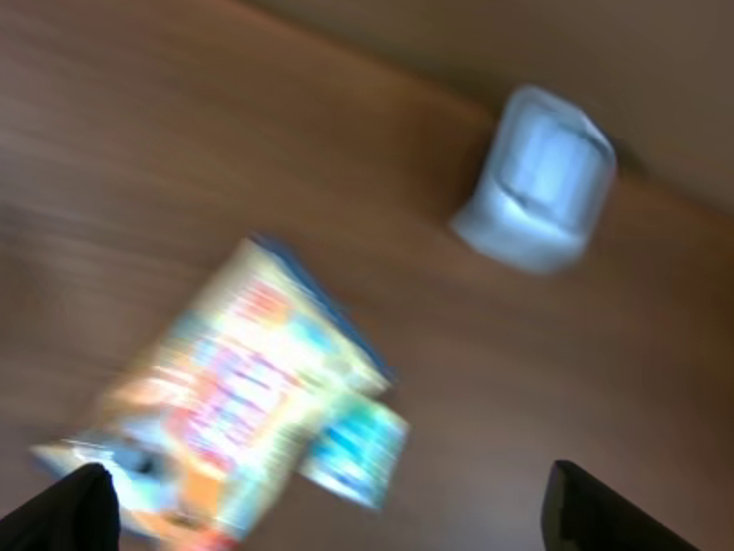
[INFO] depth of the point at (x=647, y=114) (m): 0.571
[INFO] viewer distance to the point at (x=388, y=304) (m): 0.503
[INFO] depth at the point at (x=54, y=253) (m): 0.411
